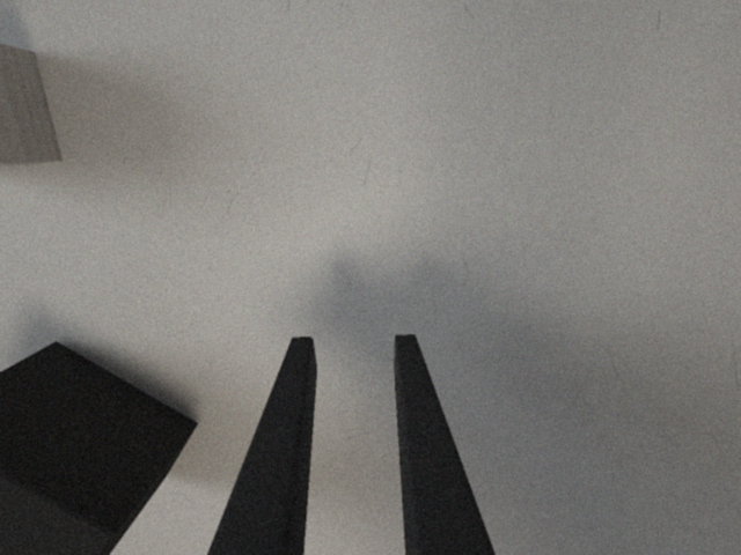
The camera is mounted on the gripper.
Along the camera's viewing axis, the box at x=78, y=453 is 158mm out.
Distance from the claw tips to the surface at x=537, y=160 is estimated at 92mm.
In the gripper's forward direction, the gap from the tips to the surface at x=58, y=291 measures 49mm.
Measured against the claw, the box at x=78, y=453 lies left.
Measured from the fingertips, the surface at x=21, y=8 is 165mm away.
